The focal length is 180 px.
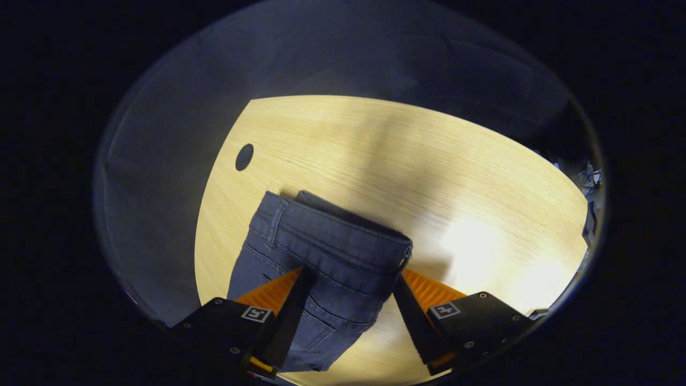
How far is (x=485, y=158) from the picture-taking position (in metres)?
0.12

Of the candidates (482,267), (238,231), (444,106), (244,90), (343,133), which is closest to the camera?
(482,267)

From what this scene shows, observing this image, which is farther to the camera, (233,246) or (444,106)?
(444,106)

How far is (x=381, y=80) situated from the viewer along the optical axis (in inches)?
16.47

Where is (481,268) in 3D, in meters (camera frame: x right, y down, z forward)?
(0.128, 0.076, 0.109)

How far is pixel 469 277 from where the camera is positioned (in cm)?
11.2

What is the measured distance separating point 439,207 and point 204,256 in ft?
1.58

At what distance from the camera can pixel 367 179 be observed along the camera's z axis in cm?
17.2

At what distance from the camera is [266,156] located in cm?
24.4

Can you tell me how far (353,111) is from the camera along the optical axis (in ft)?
0.65

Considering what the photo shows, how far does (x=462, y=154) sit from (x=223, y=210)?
0.39 meters

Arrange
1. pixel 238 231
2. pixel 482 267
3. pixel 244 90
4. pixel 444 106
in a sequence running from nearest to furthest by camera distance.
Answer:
pixel 482 267
pixel 238 231
pixel 244 90
pixel 444 106

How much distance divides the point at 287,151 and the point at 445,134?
202 mm

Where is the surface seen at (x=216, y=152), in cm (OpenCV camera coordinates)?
(-31.9, -12.7, 32.7)

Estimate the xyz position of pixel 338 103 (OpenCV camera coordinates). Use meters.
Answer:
(-0.008, -0.151, 0.210)

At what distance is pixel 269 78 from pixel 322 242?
0.46 metres

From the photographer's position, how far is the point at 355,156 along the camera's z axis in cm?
18.2

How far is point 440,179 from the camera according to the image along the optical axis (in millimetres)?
142

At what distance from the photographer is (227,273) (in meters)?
0.24

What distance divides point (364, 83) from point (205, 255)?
2.305 ft

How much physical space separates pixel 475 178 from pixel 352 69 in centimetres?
47.7

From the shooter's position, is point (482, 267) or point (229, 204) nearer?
point (482, 267)

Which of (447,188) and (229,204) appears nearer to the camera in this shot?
(447,188)
